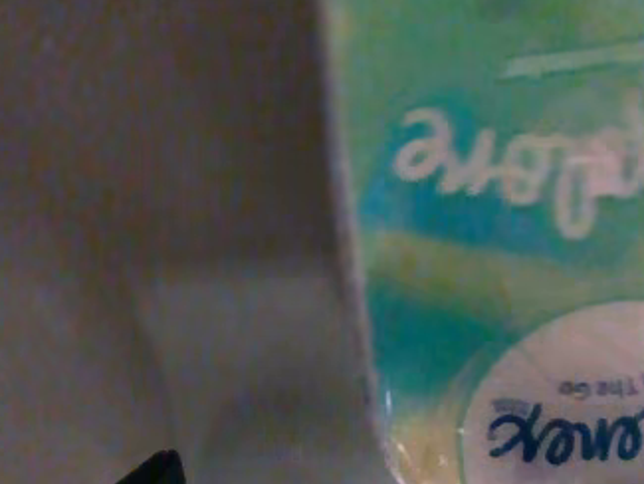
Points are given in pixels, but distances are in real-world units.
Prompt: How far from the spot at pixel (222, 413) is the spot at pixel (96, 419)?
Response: around 20 millimetres

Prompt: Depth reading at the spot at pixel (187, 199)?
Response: around 103 millimetres

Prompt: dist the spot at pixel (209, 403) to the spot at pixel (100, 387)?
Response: around 17 millimetres

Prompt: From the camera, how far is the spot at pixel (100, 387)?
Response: around 105 millimetres

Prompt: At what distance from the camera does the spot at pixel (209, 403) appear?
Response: around 107 millimetres

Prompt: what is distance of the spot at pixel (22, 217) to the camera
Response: around 103 millimetres

